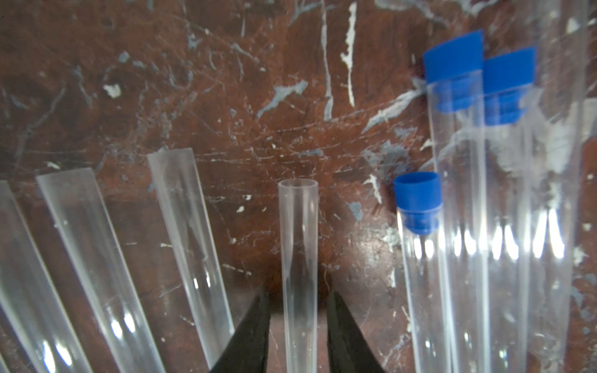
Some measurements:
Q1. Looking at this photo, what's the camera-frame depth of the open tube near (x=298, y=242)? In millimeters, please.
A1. 92 mm from the camera.

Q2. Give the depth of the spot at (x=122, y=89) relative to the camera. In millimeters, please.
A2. Its depth is about 81 mm.

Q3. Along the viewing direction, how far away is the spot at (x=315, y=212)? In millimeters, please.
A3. It's roughly 89 mm from the lens.

